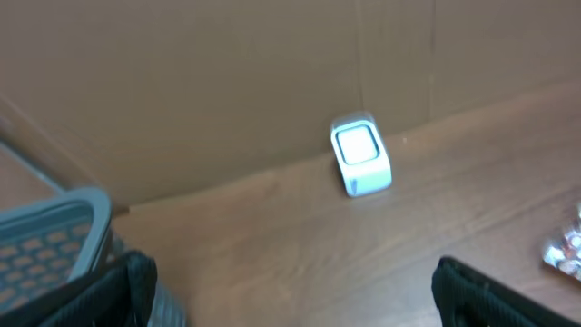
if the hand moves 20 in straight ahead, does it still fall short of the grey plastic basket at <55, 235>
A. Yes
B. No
B
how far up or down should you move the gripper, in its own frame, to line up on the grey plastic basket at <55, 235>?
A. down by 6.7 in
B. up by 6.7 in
A
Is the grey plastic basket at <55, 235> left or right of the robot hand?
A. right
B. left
B
